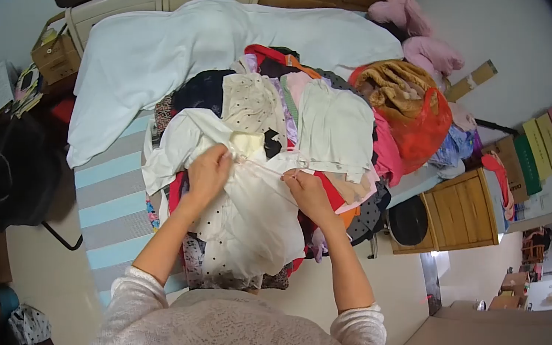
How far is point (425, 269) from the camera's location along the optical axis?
1.62 m

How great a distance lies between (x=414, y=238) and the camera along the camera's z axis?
3.579 feet

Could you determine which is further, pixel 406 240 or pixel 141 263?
pixel 406 240

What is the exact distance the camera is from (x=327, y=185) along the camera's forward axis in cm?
72.8

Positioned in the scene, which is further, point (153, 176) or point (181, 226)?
point (153, 176)

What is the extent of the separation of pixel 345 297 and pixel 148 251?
36.4 centimetres

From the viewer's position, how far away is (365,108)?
0.70 metres

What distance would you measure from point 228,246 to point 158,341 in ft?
1.38

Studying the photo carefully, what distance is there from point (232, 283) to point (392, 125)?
816mm

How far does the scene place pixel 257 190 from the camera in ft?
1.66

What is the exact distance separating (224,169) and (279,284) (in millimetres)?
514

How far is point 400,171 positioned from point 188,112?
79.7 cm

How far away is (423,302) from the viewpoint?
1494 mm

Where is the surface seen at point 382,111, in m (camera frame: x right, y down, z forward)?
(0.410, -0.243, 0.791)

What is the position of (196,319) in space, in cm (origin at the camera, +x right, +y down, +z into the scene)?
(-10.5, 19.3, 24.1)

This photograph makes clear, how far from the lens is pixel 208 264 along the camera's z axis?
64.0 cm

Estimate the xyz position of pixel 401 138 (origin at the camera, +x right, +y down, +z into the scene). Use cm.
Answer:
(49.3, -14.6, 79.1)

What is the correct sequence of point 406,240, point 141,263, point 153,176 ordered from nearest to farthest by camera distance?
1. point 141,263
2. point 153,176
3. point 406,240

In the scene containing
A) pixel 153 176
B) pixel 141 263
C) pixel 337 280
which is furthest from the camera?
pixel 153 176

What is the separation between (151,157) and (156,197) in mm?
135

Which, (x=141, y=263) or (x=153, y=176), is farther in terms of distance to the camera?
(x=153, y=176)

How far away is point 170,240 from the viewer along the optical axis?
35.8 cm

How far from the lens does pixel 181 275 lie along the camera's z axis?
64.7 cm
